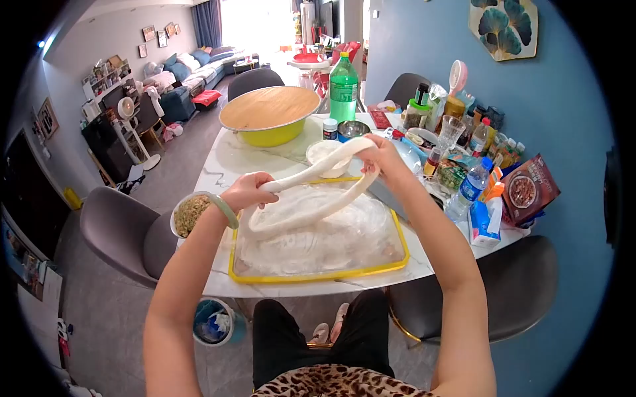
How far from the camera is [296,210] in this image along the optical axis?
0.539 meters

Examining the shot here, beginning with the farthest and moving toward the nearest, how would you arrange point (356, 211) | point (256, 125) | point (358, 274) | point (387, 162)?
point (256, 125) → point (356, 211) → point (358, 274) → point (387, 162)

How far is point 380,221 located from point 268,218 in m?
0.293

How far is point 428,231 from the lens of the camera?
0.300 m

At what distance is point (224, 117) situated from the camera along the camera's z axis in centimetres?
66.8

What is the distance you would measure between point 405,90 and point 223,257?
1514 millimetres

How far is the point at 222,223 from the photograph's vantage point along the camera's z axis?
322 mm

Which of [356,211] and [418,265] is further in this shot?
[356,211]

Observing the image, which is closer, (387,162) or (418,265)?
(387,162)

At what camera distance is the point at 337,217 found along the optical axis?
1.706 ft

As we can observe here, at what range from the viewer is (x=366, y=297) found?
24.51 inches

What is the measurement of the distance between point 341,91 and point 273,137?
1.021ft

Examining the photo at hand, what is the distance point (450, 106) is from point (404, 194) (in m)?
0.693

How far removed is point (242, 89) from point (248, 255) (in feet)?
2.717

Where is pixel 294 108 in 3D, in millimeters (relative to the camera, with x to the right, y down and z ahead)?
(-54, -319, 683)

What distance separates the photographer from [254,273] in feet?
1.414

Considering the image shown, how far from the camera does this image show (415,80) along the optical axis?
1.182 meters

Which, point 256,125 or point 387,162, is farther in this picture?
point 256,125

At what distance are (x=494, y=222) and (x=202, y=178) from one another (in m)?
0.967

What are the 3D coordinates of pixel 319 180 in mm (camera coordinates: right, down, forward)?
(30, -51, 605)

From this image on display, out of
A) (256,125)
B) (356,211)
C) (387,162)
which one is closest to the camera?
(387,162)

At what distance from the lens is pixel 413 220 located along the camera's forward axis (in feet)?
1.089

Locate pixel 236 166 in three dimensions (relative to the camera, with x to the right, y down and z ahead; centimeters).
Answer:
(-26.2, -11.1, 68.8)
